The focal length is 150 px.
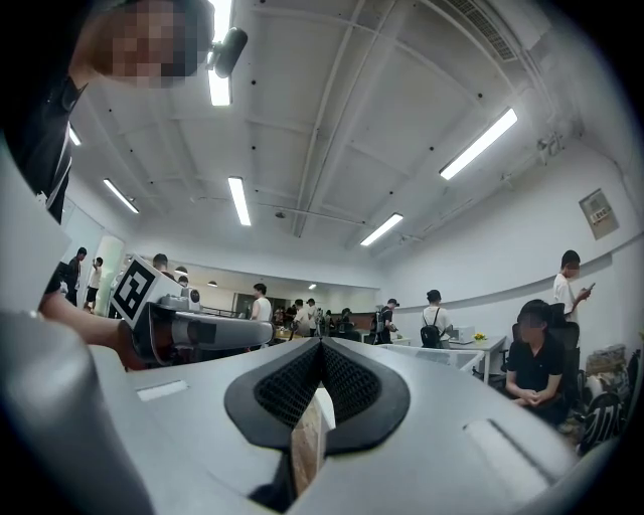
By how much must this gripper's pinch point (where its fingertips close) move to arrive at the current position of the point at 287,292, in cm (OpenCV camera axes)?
(-137.2, 127.8, 574.4)

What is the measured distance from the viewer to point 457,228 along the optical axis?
8.007ft

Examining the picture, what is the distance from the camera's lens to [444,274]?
106.08 inches

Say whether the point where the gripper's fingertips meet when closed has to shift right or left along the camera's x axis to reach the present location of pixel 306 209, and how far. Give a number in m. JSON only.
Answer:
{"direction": "left", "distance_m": 0.327}

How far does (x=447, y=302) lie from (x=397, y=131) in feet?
10.500

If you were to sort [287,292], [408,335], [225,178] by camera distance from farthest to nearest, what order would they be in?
[287,292]
[408,335]
[225,178]

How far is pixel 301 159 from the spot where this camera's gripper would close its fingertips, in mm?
2754

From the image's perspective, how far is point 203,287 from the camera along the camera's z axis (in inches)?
235.05

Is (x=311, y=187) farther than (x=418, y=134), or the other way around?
(x=311, y=187)

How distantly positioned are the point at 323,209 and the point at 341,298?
3.970 meters

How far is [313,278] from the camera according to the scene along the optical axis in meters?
4.053

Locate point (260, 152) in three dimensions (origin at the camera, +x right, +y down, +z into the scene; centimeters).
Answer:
(-103.5, -177.6, 213.0)

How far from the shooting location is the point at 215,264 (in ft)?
11.256

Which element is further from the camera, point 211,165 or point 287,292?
point 287,292

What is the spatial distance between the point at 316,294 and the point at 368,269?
96.68 inches

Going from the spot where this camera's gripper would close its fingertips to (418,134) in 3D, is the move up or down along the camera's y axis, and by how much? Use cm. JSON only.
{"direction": "up", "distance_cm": 172.6}

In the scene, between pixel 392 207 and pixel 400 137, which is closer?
pixel 400 137

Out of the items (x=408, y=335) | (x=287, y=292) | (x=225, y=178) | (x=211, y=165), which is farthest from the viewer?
(x=287, y=292)

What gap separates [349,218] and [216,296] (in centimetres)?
656.6

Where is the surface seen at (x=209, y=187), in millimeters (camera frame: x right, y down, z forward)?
(-2577, -1634, 2834)

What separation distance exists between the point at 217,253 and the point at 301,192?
2.713 metres

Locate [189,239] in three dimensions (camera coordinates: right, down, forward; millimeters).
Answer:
(-3608, -512, 3355)

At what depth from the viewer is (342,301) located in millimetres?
6056

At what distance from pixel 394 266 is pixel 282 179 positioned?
3720mm

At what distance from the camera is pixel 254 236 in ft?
12.769

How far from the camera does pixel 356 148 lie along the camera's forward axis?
1852 millimetres

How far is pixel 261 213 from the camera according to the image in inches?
139.10
